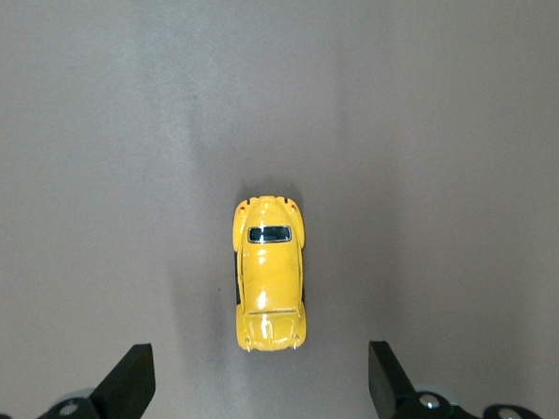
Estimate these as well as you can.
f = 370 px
Could you estimate how far the point at [76, 41] is from the camera? Give it in m.
roughly 0.230m

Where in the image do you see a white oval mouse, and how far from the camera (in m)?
not in the image

Camera-to-point at [411, 415] range? Give it in m.
roughly 0.097m

Can the camera see the car right now? (yes/no)
yes

